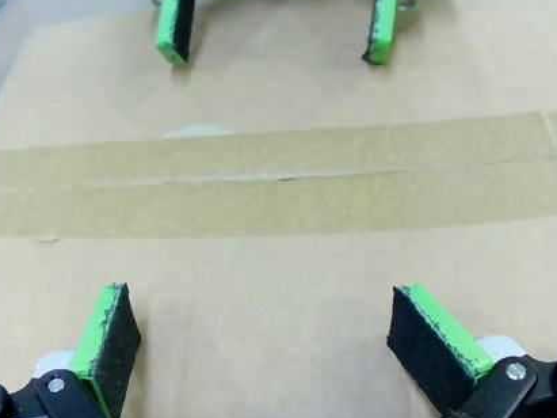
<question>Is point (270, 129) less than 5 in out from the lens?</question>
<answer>No.</answer>
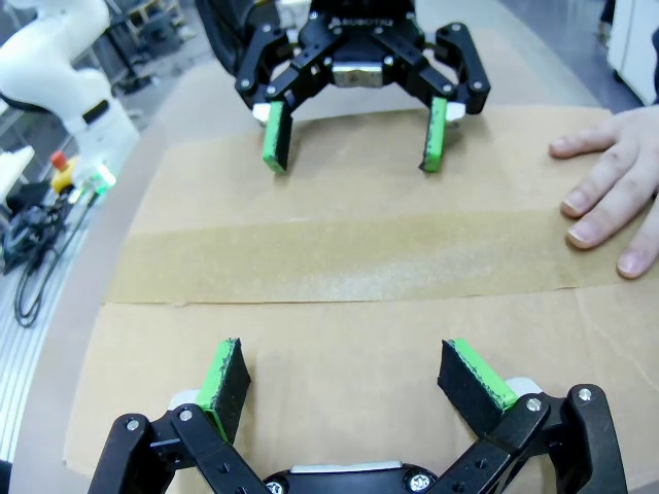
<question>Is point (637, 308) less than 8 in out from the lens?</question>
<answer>Yes.</answer>
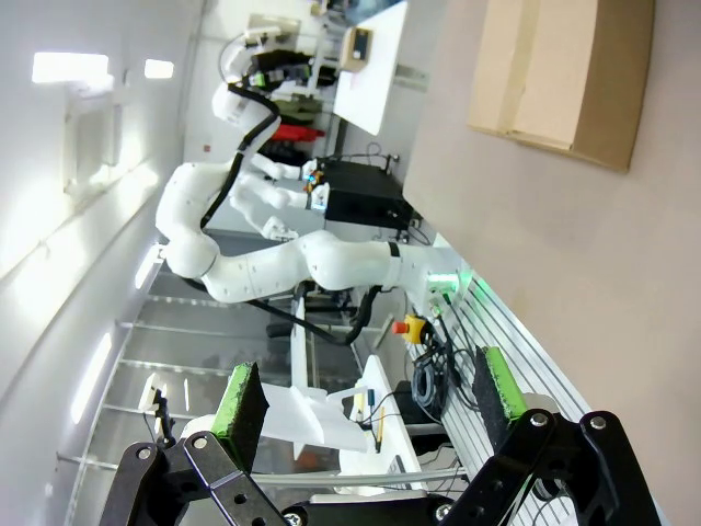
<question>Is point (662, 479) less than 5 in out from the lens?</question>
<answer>No.</answer>
